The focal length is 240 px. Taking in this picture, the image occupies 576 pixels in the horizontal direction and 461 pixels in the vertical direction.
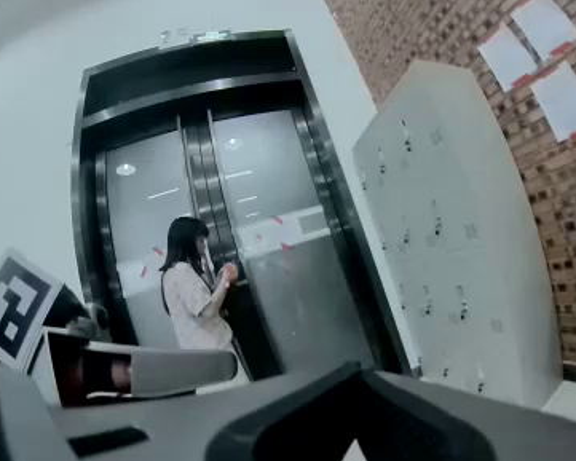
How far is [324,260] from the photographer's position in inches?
71.16

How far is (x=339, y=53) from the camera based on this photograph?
2106 millimetres

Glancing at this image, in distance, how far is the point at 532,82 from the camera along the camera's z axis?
0.620m

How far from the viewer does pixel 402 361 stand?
1.470m

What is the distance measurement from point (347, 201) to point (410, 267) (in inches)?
25.98

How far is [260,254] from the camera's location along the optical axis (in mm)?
1806

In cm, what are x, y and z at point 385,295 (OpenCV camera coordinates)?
(67.2, 47.1, 156.2)

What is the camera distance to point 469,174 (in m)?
0.781

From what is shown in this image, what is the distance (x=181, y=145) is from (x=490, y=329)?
2.381m

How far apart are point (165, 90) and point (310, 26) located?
5.328ft

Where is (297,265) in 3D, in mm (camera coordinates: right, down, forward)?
(66, 261, 1795)

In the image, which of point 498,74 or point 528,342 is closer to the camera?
point 528,342

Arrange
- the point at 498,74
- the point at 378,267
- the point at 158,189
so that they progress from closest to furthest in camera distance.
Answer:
the point at 498,74 → the point at 378,267 → the point at 158,189

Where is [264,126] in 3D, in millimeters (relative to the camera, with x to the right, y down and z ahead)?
(-232, -888, 2043)

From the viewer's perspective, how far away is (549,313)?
2.277 feet

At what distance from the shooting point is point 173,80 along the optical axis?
79.42 inches

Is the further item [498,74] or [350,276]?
[350,276]

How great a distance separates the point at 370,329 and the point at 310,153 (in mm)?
1517

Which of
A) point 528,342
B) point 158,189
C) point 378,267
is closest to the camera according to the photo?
point 528,342

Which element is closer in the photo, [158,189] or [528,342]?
[528,342]

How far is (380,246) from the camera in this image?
5.376 feet

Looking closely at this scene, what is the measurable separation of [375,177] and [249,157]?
103.3 cm

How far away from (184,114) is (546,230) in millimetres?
2642
